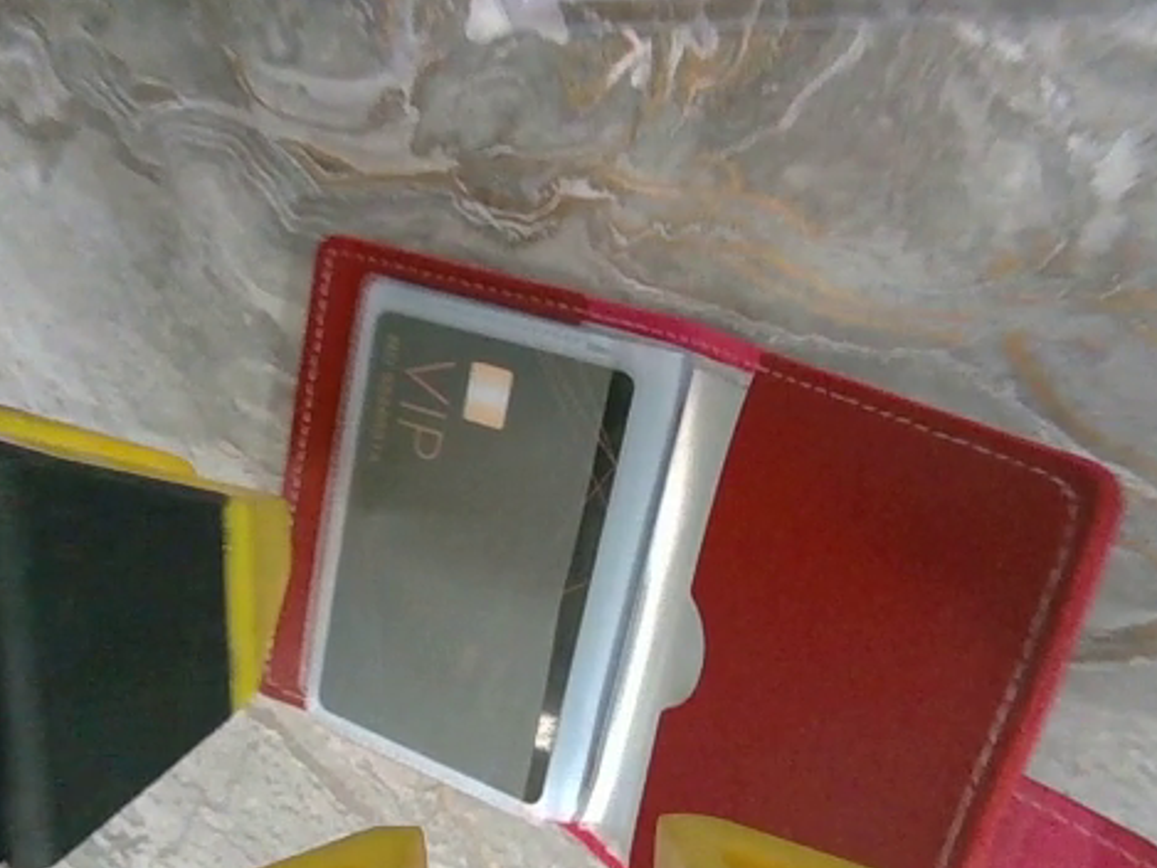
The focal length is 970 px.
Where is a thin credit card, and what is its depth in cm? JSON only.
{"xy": [487, 452], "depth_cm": 17.9}
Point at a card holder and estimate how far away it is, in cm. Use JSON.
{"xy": [904, 556], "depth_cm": 14.7}
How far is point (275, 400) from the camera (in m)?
0.22
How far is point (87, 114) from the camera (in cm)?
22.8
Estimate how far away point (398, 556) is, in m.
0.19
